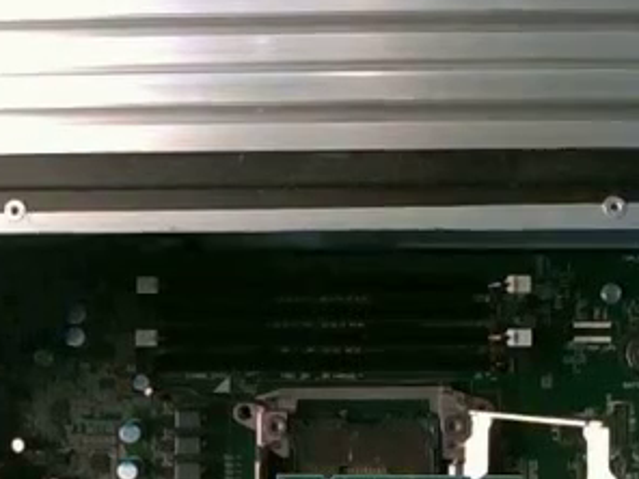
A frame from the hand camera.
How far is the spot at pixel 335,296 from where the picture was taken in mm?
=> 341 mm.
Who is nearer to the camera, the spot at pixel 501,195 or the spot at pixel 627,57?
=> The spot at pixel 501,195.
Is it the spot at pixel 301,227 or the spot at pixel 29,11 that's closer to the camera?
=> The spot at pixel 301,227.
